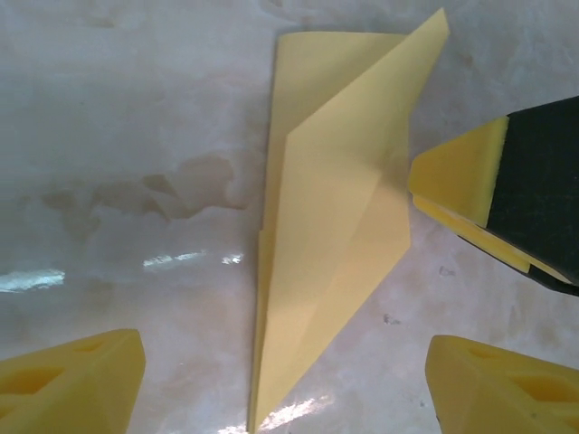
> So how far away from us is point (117, 279) in this picture?
[1] 7.1 cm
[2] 14.0 cm
[3] 3.6 cm
[4] 1.8 cm
2
> Calculate the distance from point (471, 255) to point (216, 93).
[1] 18.9 cm
[2] 34.3 cm
[3] 10.5 cm
1
> Estimate the distance from the camera to point (216, 93).
[1] 8.1 cm
[2] 3.9 cm
[3] 16.5 cm
[4] 1.9 cm
3
> which is nearer, point (471, 255) or point (201, 268)
[1] point (201, 268)
[2] point (471, 255)
1
> If you stretched a string from point (201, 268) straight to point (378, 332), how long would it be?
[1] 1.2 cm
[2] 2.5 cm
[3] 5.1 cm
[4] 10.5 cm
4
> Depth-wise, point (266, 83) or point (510, 353): which comes first?
[1] point (510, 353)
[2] point (266, 83)
1
